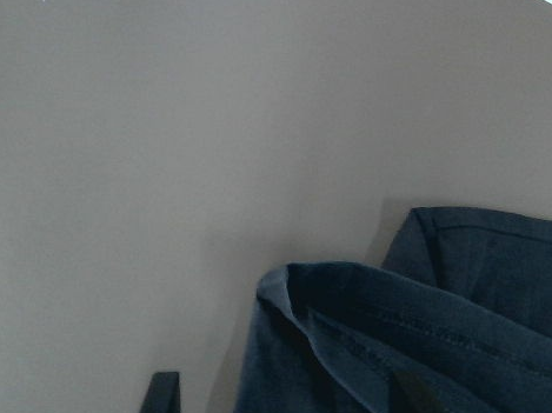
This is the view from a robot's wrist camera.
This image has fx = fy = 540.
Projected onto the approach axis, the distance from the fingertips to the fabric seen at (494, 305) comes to 5 in.
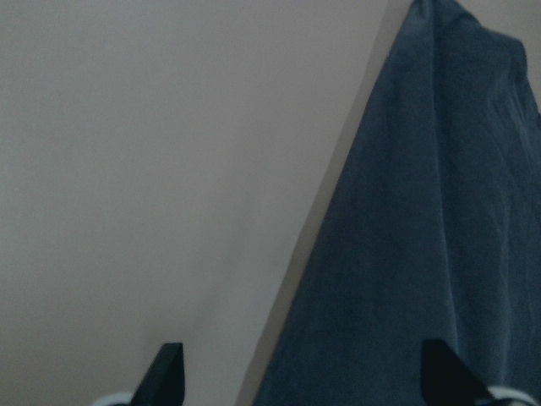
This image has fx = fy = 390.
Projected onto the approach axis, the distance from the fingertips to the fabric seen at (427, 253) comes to 5 in.
